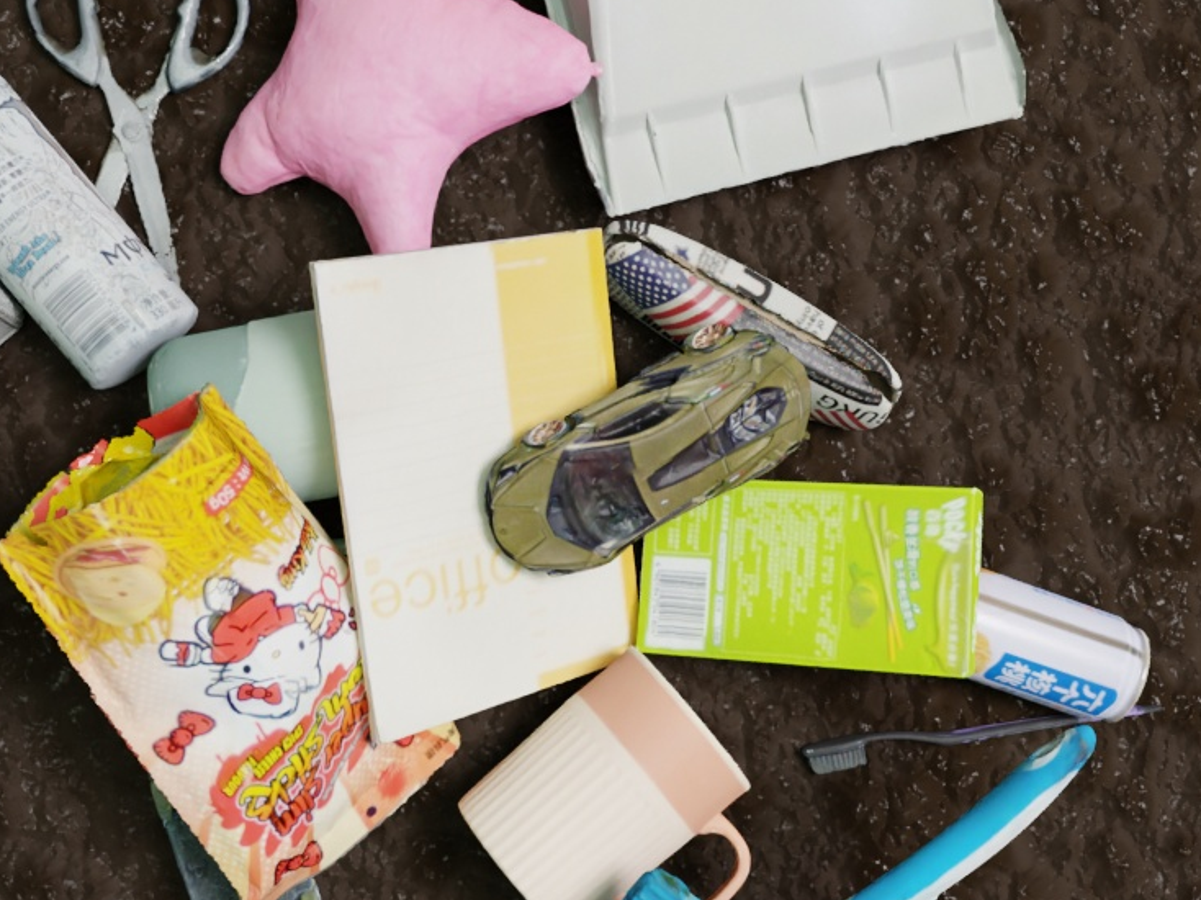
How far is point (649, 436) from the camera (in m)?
0.647
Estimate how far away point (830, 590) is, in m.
0.681
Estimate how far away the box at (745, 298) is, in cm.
71.8
